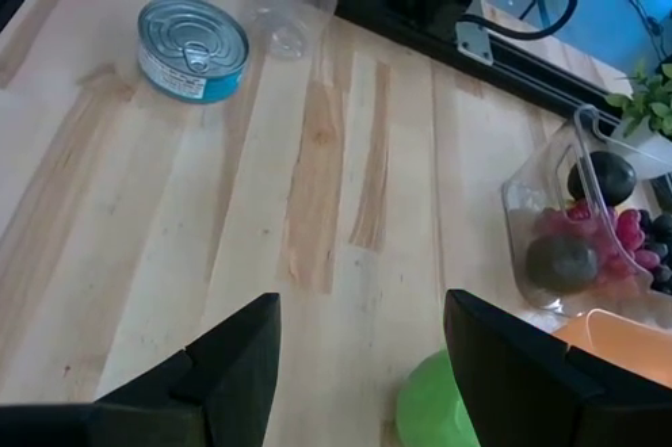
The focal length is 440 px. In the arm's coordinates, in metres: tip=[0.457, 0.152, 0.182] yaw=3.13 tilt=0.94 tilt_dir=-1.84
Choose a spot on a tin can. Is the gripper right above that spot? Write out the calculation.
Tin can: pixel (193, 49)
Where the gripper would land: (244, 424)
Error right in the picture ≈ -0.074 m
Error up in the picture ≈ 0.260 m
Picture right, in the arm's axes = (cos(yaw), sin(yaw)) = (cos(3.13), sin(3.13)) = (-1.000, 0.012)
Picture up, in the arm's axes = (-sin(yaw), cos(yaw)) = (-0.012, -1.000)
Move = error right × picture right + error up × picture up = -0.074 × (-1.000, 0.012) + 0.260 × (-0.012, -1.000) = (0.071, -0.261) m
New position = tip + move = (0.457, 0.152) + (0.071, -0.261) = (0.528, -0.109) m
Distance to move = √(0.071² + (-0.261)²) = 0.270 m
Lined up (within 0.02 m)? 0.270 ≥ 0.02, so no
